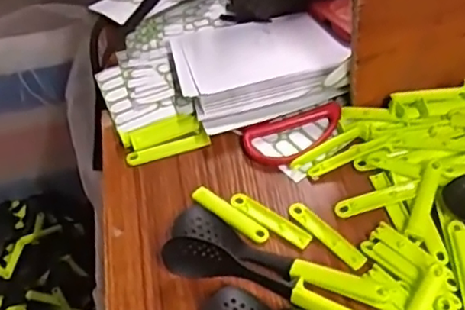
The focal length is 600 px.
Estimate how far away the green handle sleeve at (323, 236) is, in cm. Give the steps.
Edge pixels: (290, 205), (362, 266)
Real size ≈ 7.6 cm
Apparent size = sqrt((362 - 290)^2 + (266 - 205)^2) = 94 px
Distance from the camera = focal length * real size / apparent size = 600 * 7.6 / 94 = 48.5 cm
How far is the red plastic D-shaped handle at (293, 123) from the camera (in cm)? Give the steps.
Edge pixels: (240, 144), (340, 114)
Real size ≈ 9.5 cm
Apparent size = sqrt((340 - 240)^2 + (144 - 114)^2) = 104 px
Distance from the camera = focal length * real size / apparent size = 600 * 9.5 / 104 = 54.8 cm
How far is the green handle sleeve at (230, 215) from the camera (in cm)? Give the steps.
Edge pixels: (195, 190), (267, 240)
Real size ≈ 7.3 cm
Apparent size = sqrt((267 - 195)^2 + (240 - 190)^2) = 88 px
Distance from the camera = focal length * real size / apparent size = 600 * 7.3 / 88 = 49.8 cm
